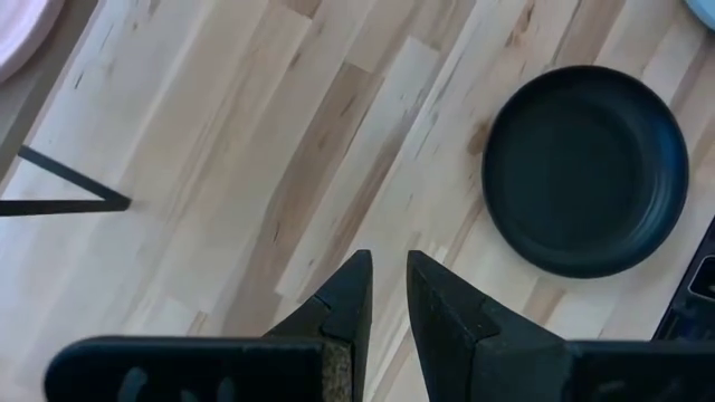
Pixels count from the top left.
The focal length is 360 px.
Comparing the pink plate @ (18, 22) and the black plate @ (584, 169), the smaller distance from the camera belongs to the pink plate.
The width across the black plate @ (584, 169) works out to 7.6 inches.
